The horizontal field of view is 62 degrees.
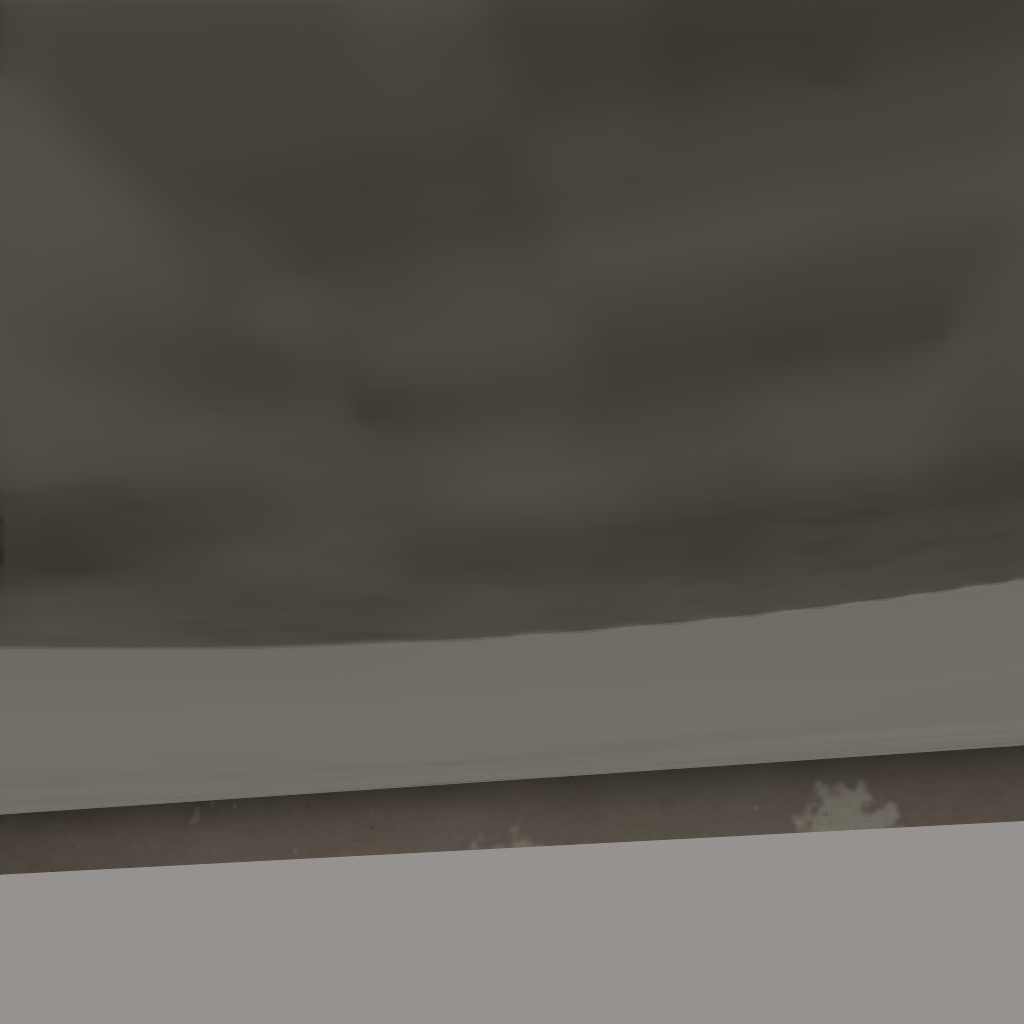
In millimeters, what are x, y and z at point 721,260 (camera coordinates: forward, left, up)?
(183, -45, 54)

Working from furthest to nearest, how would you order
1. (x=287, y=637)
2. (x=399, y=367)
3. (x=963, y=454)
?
1. (x=287, y=637)
2. (x=963, y=454)
3. (x=399, y=367)

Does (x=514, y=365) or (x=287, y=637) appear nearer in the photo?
(x=514, y=365)

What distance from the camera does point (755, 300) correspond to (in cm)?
20.0

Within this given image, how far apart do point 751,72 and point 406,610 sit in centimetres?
42.0

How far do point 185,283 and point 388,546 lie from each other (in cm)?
21.3

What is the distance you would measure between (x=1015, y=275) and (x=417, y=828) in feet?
4.34

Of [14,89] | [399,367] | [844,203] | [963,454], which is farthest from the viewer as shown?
[963,454]

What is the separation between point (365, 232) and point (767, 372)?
0.12 meters

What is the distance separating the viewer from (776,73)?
0.442 feet

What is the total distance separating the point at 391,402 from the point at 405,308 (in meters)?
0.05

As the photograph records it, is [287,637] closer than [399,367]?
No

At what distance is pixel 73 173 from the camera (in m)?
0.15

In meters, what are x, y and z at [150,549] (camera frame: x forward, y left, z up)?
(0.362, 0.153, -0.016)

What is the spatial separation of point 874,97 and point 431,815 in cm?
135.7

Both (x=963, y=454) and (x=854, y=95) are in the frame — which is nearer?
(x=854, y=95)

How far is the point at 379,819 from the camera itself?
1.38 meters

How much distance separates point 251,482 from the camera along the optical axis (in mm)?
294

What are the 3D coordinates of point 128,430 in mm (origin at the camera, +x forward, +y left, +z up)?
(247, 110, 23)

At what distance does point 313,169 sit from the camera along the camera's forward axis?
14.9 cm

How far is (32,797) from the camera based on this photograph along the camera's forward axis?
0.567 feet

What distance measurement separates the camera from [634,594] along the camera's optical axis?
51.9 cm

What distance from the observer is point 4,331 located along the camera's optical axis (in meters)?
0.19
